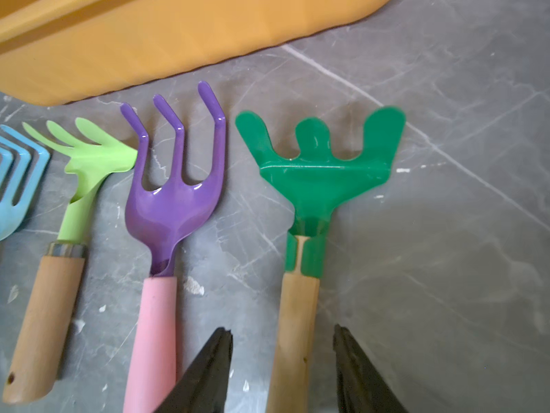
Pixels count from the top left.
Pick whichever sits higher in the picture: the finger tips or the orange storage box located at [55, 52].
the orange storage box located at [55, 52]
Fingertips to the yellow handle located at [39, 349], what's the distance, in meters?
0.158m
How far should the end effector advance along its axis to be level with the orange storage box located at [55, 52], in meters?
0.106m
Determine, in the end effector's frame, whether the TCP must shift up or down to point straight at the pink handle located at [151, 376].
down
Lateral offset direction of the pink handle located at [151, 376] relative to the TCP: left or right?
left
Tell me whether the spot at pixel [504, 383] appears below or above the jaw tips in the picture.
below
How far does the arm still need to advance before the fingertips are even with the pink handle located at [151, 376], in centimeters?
0.8cm
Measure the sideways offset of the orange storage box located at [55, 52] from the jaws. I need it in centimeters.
left: 13.8cm
